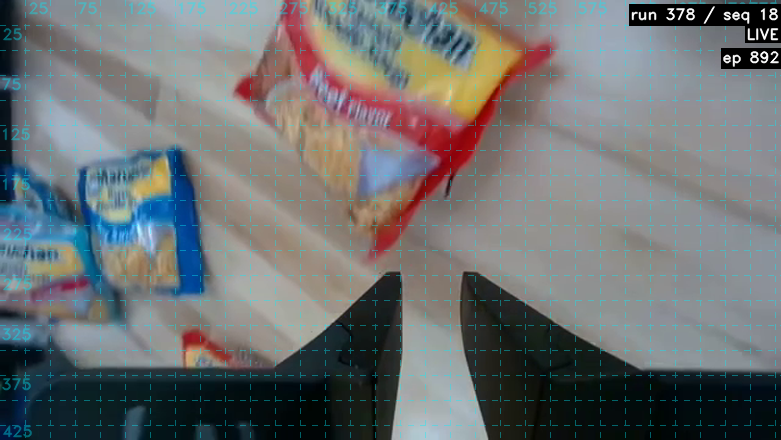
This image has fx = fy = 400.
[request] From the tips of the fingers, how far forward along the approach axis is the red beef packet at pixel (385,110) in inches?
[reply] 3 in
